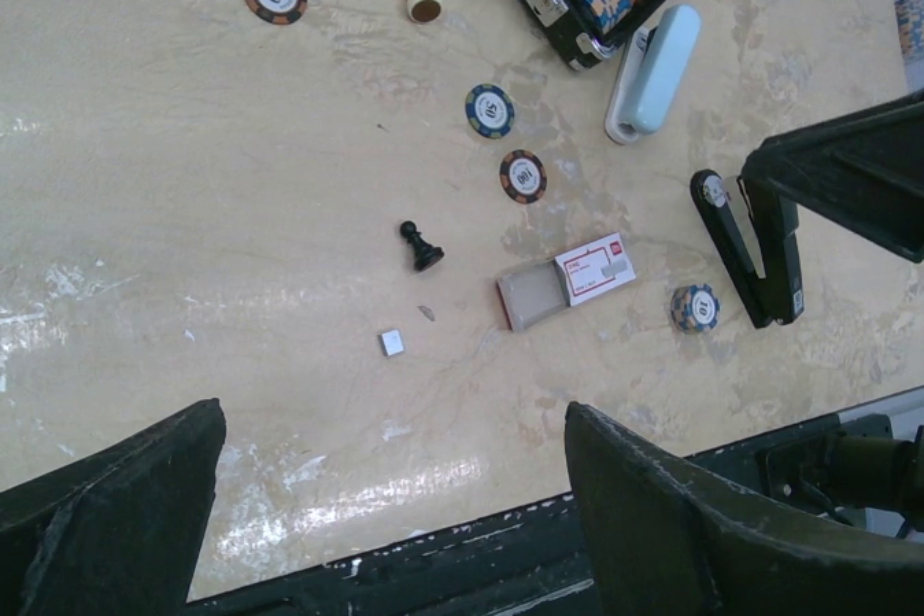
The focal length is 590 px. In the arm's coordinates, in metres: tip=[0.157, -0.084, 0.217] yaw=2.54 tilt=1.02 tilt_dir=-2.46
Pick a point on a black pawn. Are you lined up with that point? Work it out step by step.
Black pawn: at (422, 246)
Going straight down, the gripper lands at: (255, 398)
Offset right in the picture ≈ 0.099 m
Offset up in the picture ≈ 0.097 m
Picture right, in the arm's axes = (cos(yaw), sin(yaw)) = (cos(2.54), sin(2.54)) = (-0.824, 0.566)
Picture up, in the arm's axes = (-sin(yaw), cos(yaw)) = (-0.566, -0.824)
Move = offset right × picture right + offset up × picture up = 0.099 × (-0.824, 0.566) + 0.097 × (-0.566, -0.824) = (-0.136, -0.024) m
Goal = tip + move = (0.157, -0.084) + (-0.136, -0.024) = (0.021, -0.108) m
Length of the move = √((-0.136)² + (-0.024)²) = 0.138 m
Lined up (within 0.02 m)? 0.138 ≥ 0.02, so no
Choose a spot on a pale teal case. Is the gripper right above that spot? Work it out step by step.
Pale teal case: at (654, 72)
Going straight down, the gripper lands at: (255, 398)
Offset right in the picture ≈ 0.275 m
Offset up in the picture ≈ 0.242 m
Picture right, in the arm's axes = (cos(yaw), sin(yaw)) = (cos(2.54), sin(2.54)) = (-0.824, 0.566)
Picture up, in the arm's axes = (-sin(yaw), cos(yaw)) = (-0.566, -0.824)
Move = offset right × picture right + offset up × picture up = 0.275 × (-0.824, 0.566) + 0.242 × (-0.566, -0.824) = (-0.364, -0.044) m
Goal = tip + move = (0.157, -0.084) + (-0.364, -0.044) = (-0.207, -0.128) m
Length of the move = √((-0.364)² + (-0.044)²) = 0.367 m
Lined up (within 0.02 m)? 0.367 ≥ 0.02, so no
